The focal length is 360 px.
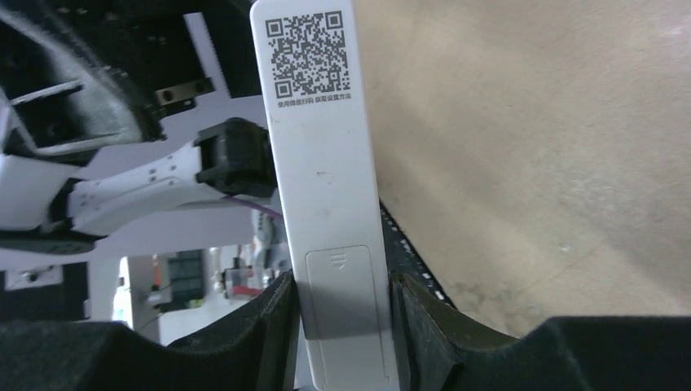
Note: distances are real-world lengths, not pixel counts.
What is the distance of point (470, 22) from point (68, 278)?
4.238ft

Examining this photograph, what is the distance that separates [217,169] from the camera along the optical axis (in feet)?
1.302

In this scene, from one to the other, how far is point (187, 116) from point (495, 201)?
63.1cm

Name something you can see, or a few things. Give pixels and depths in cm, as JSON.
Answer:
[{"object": "QR label", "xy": [308, 53], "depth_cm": 11.5}, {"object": "remote", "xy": [322, 187], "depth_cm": 12.3}, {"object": "closed battery cover", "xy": [342, 302], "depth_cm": 13.0}]

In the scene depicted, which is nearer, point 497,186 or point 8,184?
point 497,186

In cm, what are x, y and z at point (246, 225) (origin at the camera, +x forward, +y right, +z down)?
(99.9, -29.8, 7.0)

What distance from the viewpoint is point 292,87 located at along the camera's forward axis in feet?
0.383

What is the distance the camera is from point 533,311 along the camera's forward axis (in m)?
0.200

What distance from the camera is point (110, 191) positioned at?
16.98 inches

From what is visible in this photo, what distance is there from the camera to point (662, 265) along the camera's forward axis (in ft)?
0.465

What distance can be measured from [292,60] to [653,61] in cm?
14.3

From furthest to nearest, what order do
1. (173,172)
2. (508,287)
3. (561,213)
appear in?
(173,172) → (508,287) → (561,213)

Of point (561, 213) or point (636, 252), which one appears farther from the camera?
point (561, 213)

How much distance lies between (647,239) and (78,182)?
564 mm

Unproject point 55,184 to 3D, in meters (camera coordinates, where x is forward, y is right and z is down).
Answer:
(0.355, -0.302, -0.016)

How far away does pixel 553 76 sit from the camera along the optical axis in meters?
0.179

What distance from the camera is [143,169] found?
0.431 meters

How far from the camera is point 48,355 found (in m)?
0.031
